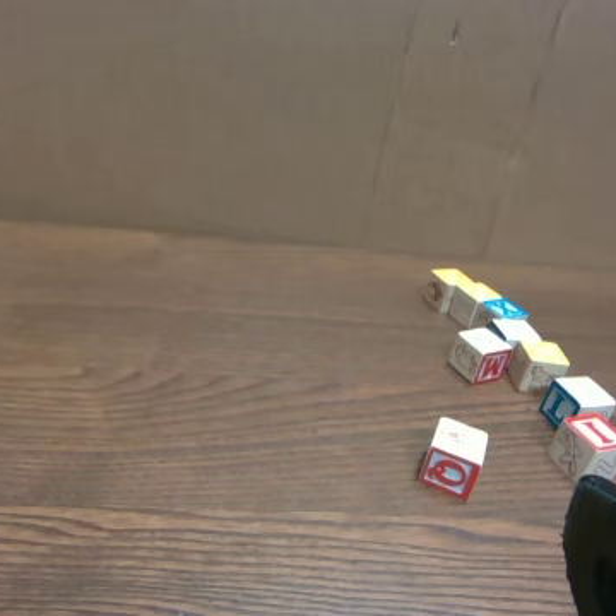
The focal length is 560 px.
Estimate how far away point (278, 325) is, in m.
0.467
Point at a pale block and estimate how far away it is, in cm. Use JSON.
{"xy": [481, 351], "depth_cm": 41.3}
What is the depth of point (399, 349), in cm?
45.5
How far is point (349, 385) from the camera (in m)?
0.406
